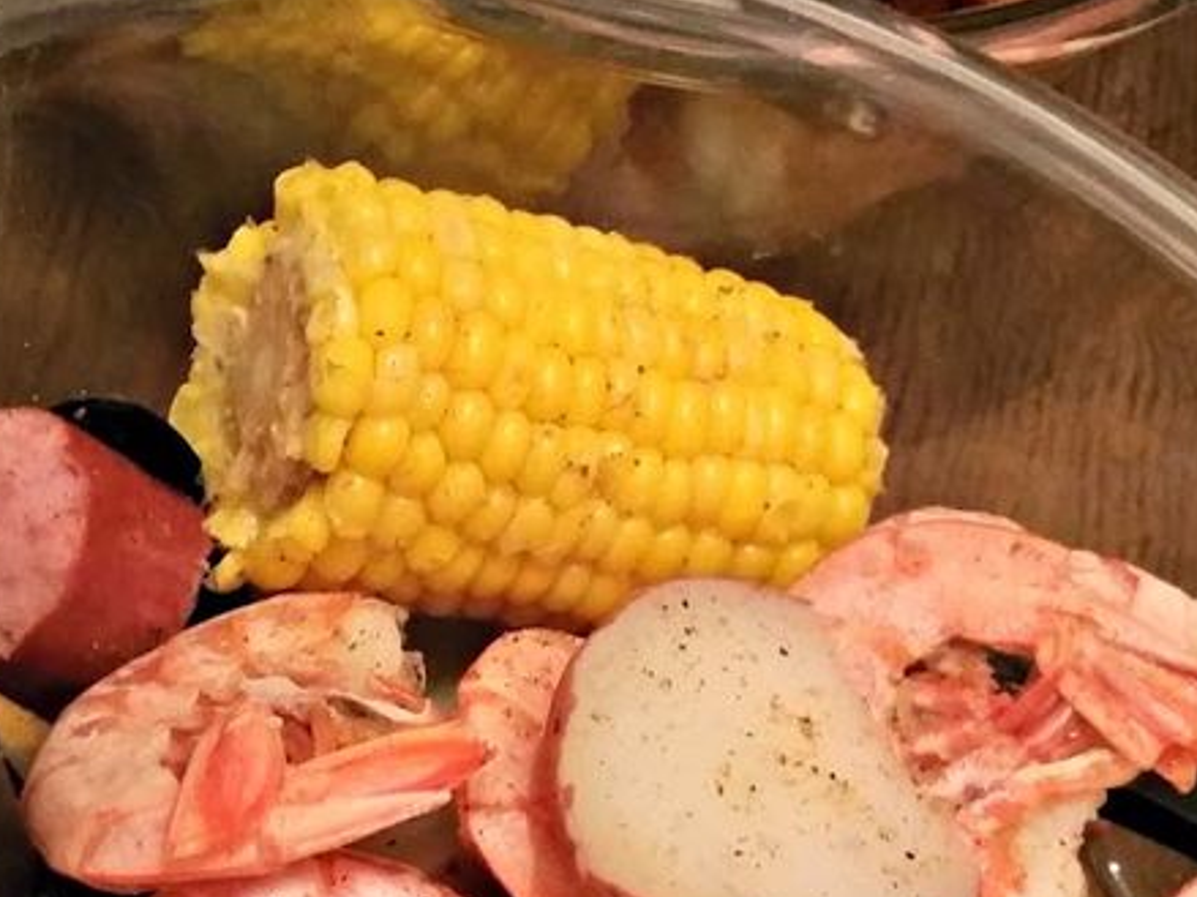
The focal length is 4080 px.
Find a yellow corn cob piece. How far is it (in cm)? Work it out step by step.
Location: (511, 404)
Opposite edges: (189, 369), (882, 456)
Size in pixels = √((882 - 189)² + (456 - 369)²) = 698 px
Real size ≈ 7.4 cm
Distance = focal length × real size / size in pixels = 4080 × 7.4 / 698 = 43.3 cm
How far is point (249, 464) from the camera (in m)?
0.433
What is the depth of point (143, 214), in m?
0.449
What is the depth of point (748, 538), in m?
0.452
